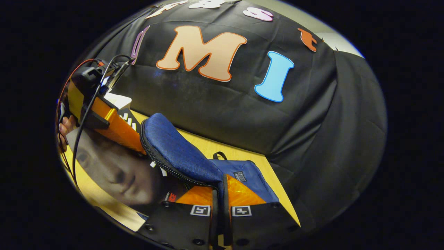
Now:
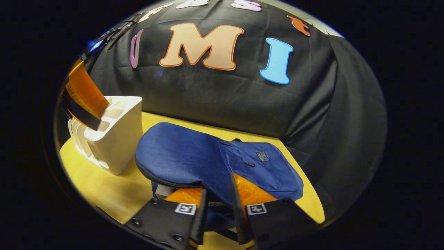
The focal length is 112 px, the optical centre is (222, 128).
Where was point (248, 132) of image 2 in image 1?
[234, 145]
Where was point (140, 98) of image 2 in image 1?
[129, 100]
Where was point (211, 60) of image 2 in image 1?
[207, 69]
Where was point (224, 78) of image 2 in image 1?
[217, 89]
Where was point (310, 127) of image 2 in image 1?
[298, 146]
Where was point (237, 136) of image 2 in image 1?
[221, 149]
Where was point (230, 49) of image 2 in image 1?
[229, 59]
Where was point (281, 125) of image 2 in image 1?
[269, 142]
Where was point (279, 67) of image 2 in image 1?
[275, 84]
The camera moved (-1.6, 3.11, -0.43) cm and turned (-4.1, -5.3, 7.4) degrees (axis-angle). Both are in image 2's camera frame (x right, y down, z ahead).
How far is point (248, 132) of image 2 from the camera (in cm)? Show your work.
Same point in image 1: (234, 145)
Lens distortion: small
Without the rotation = (234, 145) rotated by (4.1, 5.3, -7.4) degrees = (246, 135)
Parallax in y = 135 − 132 = 3 px, too small to triangulate
Depth by eye ≈ 64.3 cm
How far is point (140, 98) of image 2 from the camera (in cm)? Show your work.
Same point in image 1: (129, 100)
Lens distortion: too large to triangulate
Depth by eye ≈ 27.5 cm
